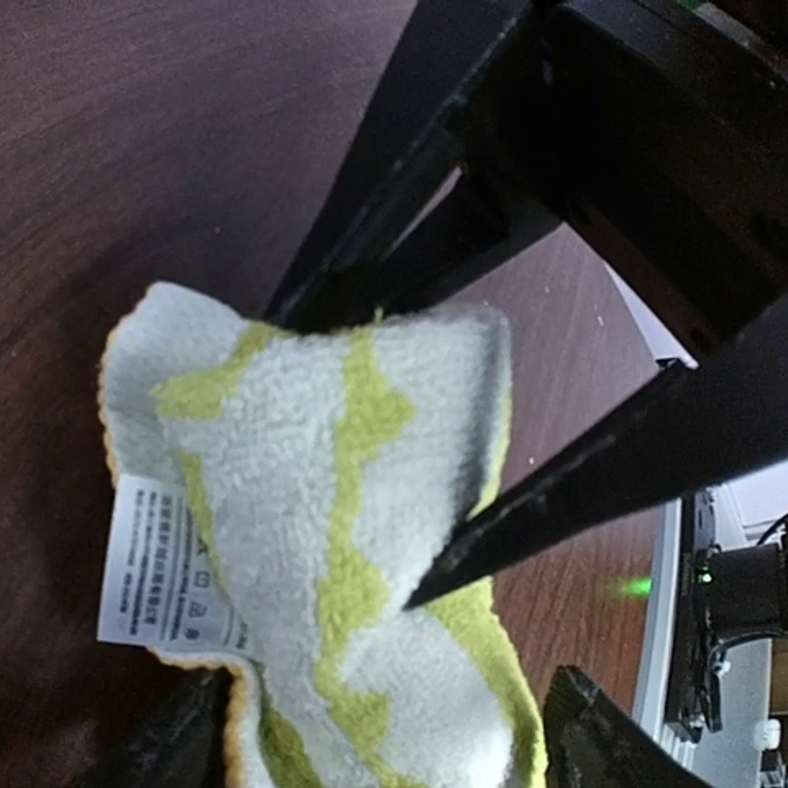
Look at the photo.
Prompt: How far above or below the gripper's pointing line is the towel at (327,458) in the wrist camera image? A rough figure will do.
Response: Approximately 53 mm up.

Prompt: Which way, and how far, should the hand shift sideways to be centered on the towel? A rough figure will do.
Response: 8 mm to the left to line up with the towel.

